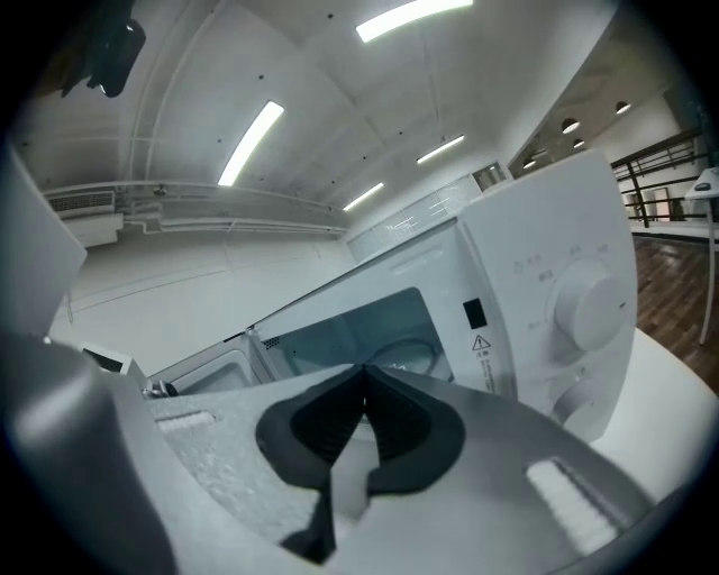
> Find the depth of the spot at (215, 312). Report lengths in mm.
2041 mm
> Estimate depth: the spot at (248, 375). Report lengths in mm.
206 mm
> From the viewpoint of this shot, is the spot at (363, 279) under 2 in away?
no
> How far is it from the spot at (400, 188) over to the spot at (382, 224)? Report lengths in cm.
117.5 cm
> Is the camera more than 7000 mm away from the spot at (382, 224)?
no
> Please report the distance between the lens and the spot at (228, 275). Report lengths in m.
2.401 m
